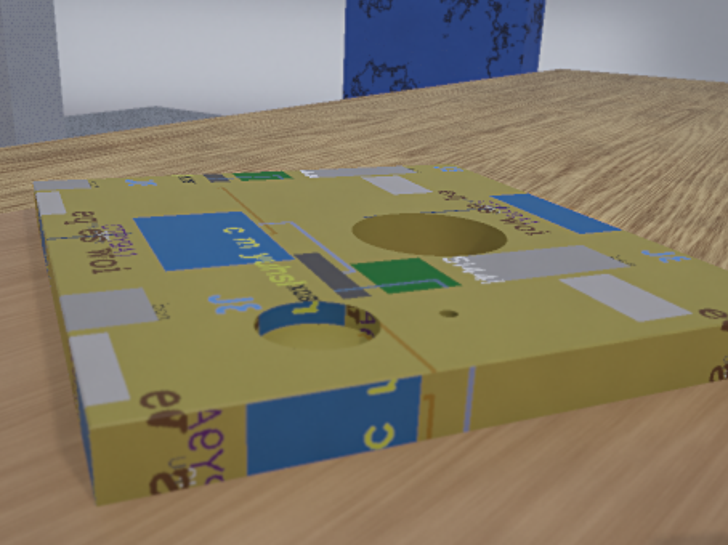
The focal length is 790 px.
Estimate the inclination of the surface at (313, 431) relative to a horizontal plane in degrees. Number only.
90
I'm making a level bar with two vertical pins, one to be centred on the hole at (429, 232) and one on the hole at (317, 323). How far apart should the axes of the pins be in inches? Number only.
3.6
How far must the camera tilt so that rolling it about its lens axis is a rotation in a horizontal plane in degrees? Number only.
71
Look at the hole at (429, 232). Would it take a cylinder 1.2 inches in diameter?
Yes
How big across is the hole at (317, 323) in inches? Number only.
1.2
